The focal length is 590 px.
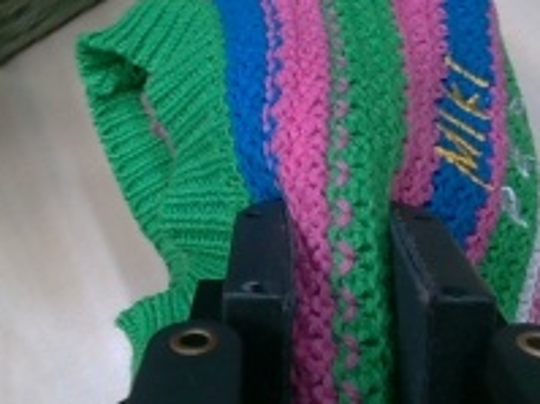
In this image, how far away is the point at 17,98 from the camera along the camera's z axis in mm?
332

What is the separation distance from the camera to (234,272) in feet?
0.248

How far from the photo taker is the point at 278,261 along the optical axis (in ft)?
0.256

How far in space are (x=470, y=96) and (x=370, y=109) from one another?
0.029 metres

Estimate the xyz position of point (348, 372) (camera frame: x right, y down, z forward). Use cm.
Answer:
(1.1, 2.4, 8.3)

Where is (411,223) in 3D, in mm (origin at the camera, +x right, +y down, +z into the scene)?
(21, 3, 89)

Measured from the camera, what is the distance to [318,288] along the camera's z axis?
8.8cm

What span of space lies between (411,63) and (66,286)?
19.4 cm

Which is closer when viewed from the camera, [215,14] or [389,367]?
[389,367]

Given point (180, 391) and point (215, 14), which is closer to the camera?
point (180, 391)

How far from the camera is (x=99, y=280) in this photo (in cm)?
25.6

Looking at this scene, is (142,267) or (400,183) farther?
(142,267)

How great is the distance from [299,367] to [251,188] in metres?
0.033

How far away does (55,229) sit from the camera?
27.7 centimetres

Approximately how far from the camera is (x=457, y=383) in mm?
72

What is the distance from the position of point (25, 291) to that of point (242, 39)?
191 mm

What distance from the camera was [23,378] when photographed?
244 mm

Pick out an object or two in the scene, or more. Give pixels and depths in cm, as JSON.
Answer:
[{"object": "sock", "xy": [351, 123], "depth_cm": 10.0}]
